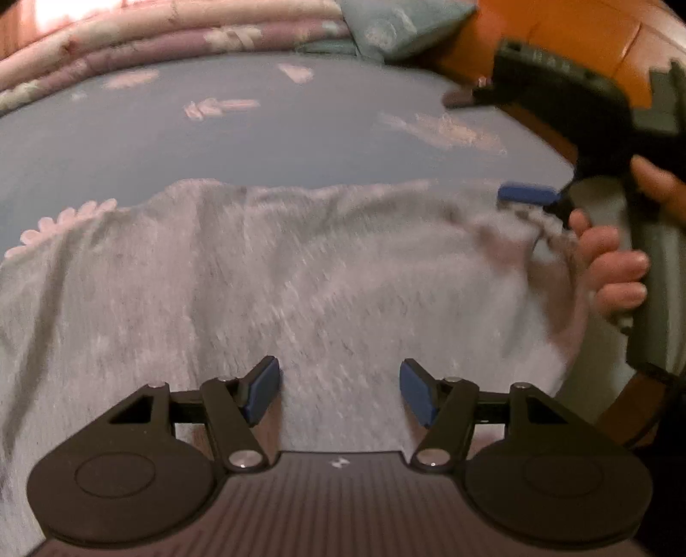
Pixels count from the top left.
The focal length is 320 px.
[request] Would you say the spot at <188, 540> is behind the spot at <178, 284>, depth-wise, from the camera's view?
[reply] No
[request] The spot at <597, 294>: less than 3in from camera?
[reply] No
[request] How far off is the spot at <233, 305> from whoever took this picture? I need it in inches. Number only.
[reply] 6.8
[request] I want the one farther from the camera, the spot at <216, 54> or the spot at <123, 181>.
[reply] spot at <216, 54>
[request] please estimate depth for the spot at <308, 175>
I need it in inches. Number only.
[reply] 11.1
